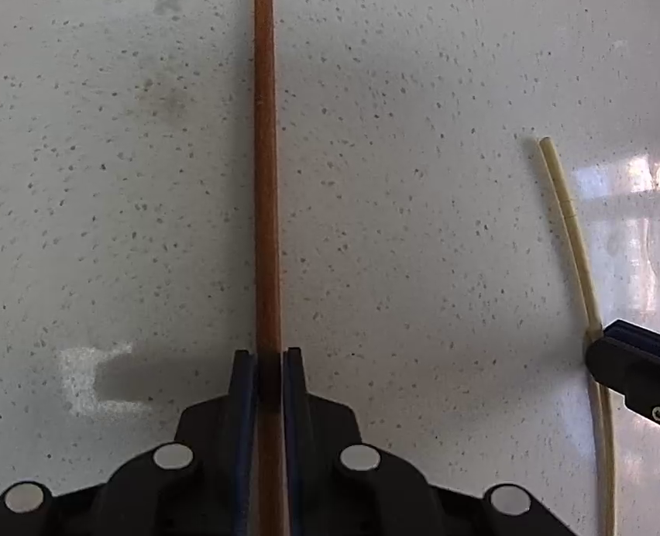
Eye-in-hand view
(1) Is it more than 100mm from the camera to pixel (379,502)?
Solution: No
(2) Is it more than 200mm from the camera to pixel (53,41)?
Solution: No
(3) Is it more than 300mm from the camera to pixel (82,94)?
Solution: No
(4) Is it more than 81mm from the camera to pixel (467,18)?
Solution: Yes
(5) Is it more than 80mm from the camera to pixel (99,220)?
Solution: Yes
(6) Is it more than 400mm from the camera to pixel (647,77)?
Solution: No
